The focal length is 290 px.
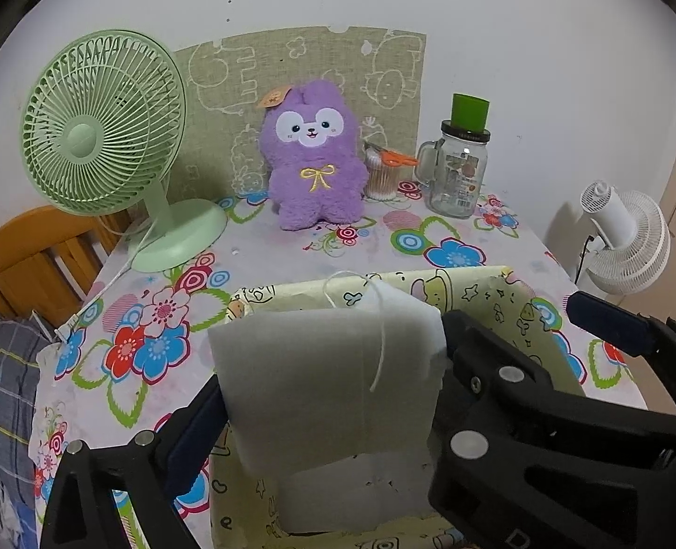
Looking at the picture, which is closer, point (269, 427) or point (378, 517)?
point (269, 427)

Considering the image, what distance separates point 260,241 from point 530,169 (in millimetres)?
577

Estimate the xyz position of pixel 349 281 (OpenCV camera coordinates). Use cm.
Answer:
(0.7, 0.4, 17.5)

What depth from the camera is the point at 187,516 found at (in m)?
0.14

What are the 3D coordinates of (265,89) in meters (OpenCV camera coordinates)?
(-0.114, -0.289, 0.369)

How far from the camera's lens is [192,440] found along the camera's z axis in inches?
2.66

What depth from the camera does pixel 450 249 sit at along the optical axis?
354mm

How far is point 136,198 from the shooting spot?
266 mm

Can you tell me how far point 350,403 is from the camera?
95 millimetres

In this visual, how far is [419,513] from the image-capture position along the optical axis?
0.14m

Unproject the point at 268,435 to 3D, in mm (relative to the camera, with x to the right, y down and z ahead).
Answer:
(-26, 59, 93)

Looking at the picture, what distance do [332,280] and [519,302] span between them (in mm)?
127

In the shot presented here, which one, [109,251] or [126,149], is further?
[109,251]

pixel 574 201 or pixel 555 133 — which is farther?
pixel 574 201

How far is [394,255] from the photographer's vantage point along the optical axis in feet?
1.14

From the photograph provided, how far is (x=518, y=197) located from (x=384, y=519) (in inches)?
26.14

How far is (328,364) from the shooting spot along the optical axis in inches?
3.64

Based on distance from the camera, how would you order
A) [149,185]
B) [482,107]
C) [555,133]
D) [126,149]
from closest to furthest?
[126,149] < [149,185] < [482,107] < [555,133]

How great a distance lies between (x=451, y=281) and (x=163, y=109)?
297 mm

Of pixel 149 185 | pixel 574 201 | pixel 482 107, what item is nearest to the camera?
pixel 149 185

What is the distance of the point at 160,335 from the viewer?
26.2 cm

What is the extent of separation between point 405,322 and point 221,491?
0.340ft

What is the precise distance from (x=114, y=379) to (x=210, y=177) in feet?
1.19
